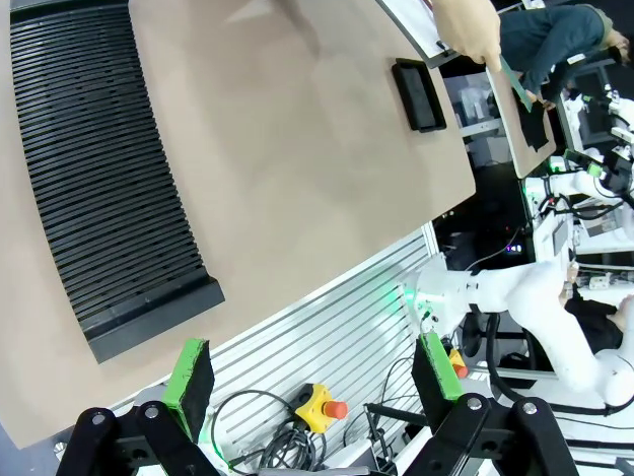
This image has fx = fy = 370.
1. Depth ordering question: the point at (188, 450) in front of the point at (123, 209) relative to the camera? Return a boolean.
True
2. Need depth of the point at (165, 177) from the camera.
17.4 in.
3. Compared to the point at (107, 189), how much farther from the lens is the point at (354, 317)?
18.7 in.
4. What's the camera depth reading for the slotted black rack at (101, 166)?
15.3 in.
